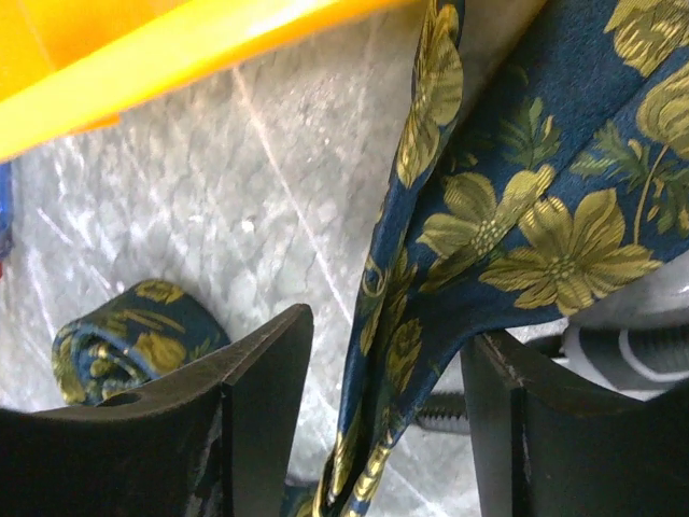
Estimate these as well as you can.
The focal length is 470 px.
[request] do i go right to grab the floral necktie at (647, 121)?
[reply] yes
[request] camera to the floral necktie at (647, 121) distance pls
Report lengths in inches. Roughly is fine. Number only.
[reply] 4
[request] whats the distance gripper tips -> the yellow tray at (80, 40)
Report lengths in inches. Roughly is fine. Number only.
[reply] 6
